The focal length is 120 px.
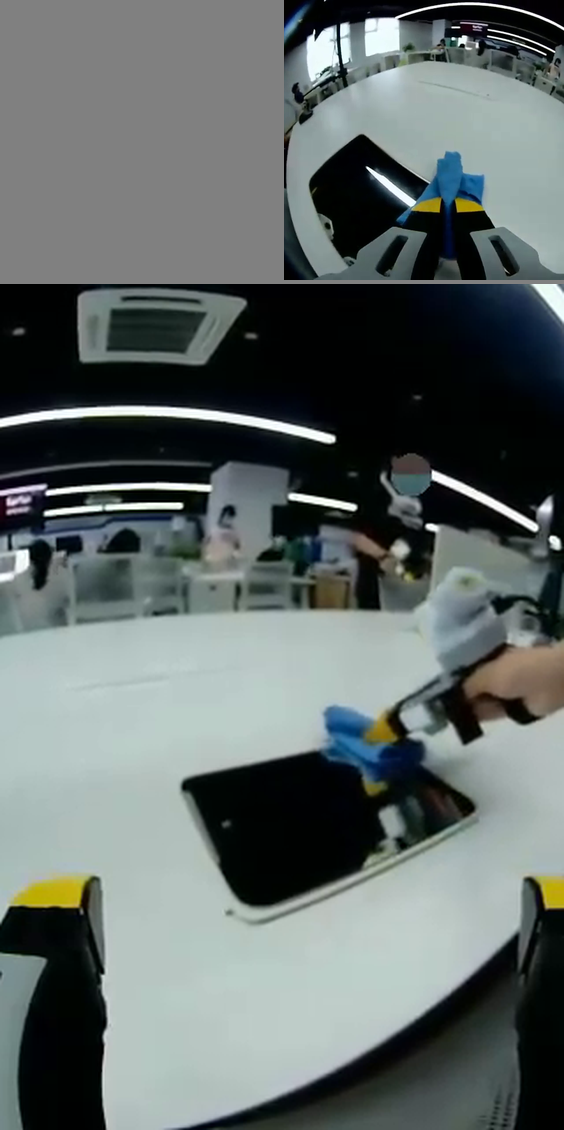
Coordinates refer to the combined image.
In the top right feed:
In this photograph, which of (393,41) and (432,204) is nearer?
(432,204)

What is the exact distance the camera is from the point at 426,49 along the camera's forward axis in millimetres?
4681

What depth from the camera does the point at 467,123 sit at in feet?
0.786

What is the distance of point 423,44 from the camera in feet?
14.645

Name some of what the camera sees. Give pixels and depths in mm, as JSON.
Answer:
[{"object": "ceiling light strip", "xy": [388, 185], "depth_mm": 145}, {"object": "blue cleaning cloth", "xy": [452, 175], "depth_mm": 116}]

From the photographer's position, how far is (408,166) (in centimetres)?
17.3

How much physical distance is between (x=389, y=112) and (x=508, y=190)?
0.288 metres

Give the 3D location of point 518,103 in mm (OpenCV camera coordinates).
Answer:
(321, -131, 320)

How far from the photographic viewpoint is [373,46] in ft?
10.845

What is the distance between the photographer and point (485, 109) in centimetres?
27.9

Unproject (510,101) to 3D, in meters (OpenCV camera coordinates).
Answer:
(0.282, -0.132, 0.325)

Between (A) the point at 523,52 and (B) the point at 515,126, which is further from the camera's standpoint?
(A) the point at 523,52

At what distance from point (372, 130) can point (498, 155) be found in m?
0.242

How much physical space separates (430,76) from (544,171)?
56.3 cm

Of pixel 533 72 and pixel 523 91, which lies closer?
pixel 523 91

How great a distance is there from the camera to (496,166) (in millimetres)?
159

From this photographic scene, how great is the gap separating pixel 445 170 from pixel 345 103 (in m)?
0.447

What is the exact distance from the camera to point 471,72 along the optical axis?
0.625m
